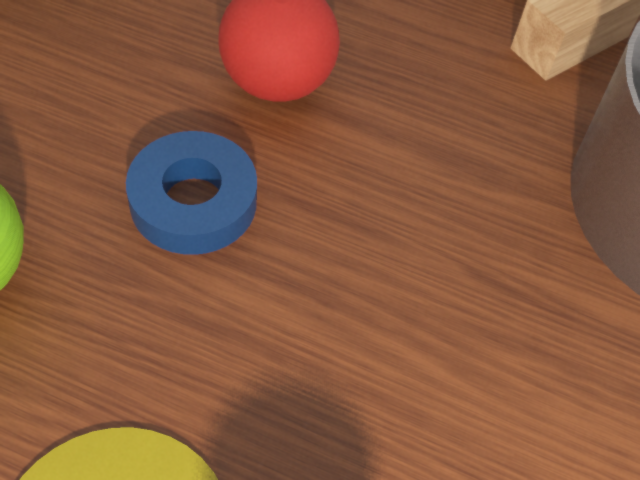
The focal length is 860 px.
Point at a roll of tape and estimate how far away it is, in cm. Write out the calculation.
Position in the image: (185, 164)
Opposite edges: (126, 193), (256, 193)
Apparent span = 256 - 126 = 130 px
Physical span: about 6.9 cm
Distance = focal length * physical span / apparent span = 860 * 6.9 / 130 = 45.6 cm
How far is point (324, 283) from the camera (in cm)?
45.7
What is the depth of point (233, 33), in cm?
48.2
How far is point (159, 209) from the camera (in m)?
0.452
